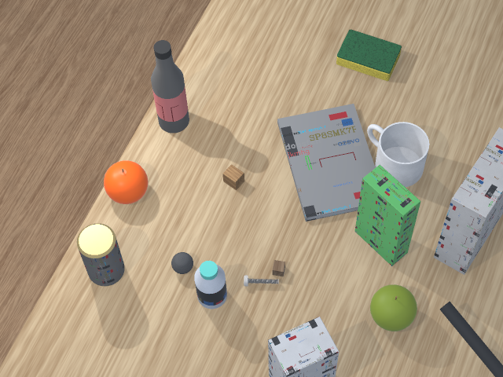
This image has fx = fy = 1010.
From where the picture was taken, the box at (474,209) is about 1.60m away.
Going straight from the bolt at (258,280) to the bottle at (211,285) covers 0.12m.
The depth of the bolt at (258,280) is 1.77m.
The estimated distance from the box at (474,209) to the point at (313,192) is 0.35m.
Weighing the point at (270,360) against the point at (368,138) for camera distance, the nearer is the point at (270,360).
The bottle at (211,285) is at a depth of 1.69m.
